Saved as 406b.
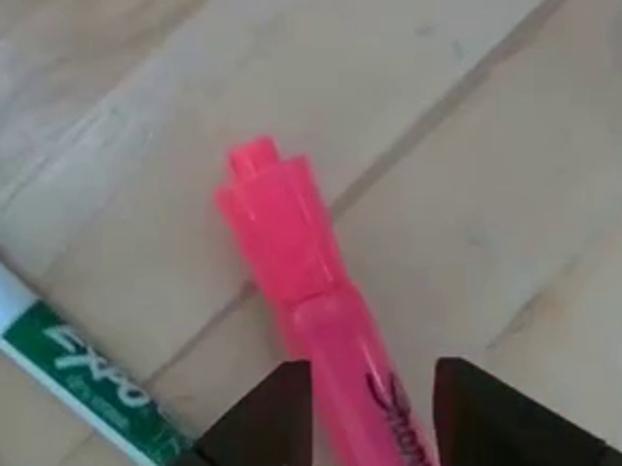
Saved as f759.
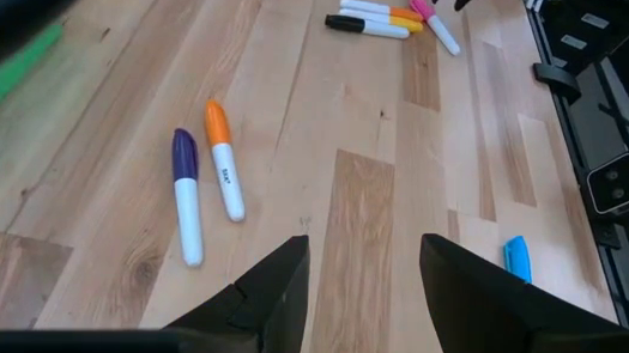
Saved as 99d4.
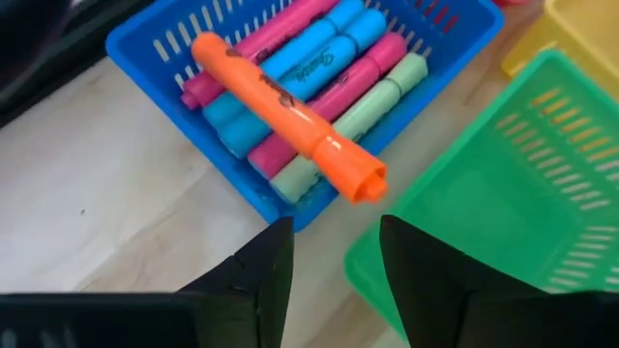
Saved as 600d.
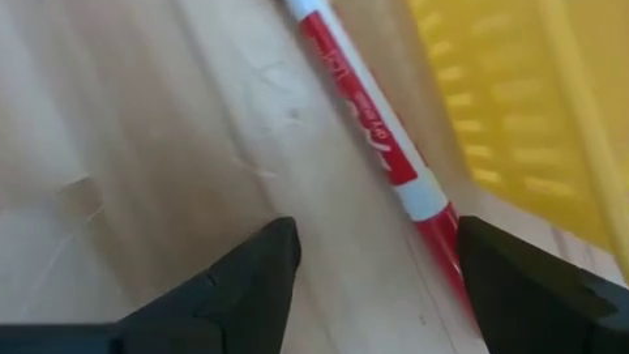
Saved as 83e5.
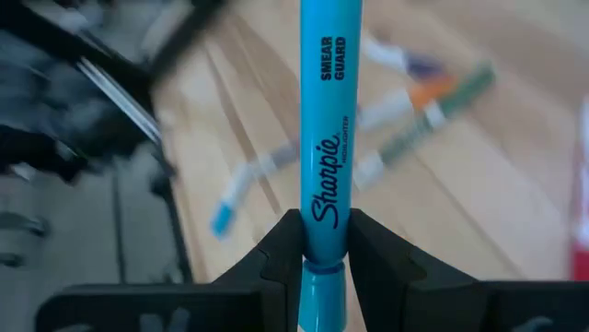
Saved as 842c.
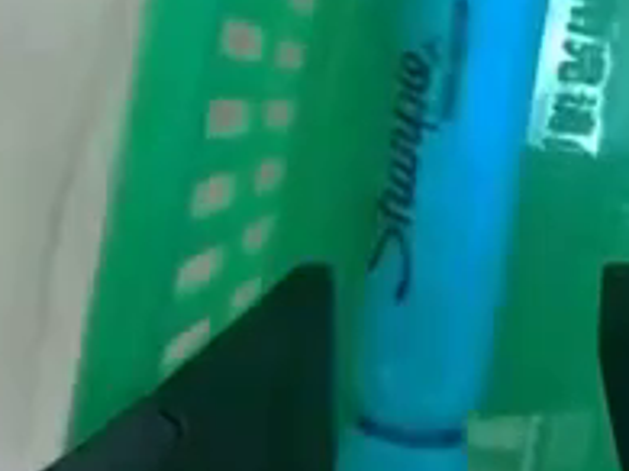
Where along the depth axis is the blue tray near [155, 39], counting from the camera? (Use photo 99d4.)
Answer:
About 0.143 m
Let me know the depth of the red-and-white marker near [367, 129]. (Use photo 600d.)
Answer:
About 0.106 m
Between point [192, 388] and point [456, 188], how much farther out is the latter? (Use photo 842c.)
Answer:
About 0.036 m
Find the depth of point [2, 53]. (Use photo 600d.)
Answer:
About 0.088 m
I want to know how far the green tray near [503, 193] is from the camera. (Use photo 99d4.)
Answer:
About 0.193 m
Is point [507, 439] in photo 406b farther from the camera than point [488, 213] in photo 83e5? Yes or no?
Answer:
No
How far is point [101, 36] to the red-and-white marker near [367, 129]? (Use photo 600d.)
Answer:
About 0.064 m
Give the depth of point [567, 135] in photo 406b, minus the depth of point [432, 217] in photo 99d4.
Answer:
-0.038 m
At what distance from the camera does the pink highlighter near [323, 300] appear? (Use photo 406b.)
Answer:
About 0.122 m
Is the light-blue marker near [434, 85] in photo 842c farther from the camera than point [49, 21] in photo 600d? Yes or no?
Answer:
Yes
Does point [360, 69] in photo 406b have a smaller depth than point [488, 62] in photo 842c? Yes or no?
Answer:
No
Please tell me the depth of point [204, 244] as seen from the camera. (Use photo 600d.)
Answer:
About 0.101 m
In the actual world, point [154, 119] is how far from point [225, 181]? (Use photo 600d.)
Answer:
About 0.021 m
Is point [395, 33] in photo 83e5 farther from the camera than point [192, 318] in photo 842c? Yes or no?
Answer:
Yes
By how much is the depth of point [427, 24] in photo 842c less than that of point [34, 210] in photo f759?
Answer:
0.095 m
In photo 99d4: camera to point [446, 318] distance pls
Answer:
About 0.066 m
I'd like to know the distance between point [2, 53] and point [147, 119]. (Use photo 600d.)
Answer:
About 0.031 m
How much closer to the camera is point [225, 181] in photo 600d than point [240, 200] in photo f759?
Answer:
0.134 m
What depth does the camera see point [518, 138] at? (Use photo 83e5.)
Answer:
About 0.210 m
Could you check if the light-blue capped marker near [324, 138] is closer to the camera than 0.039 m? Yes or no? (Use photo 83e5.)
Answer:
No
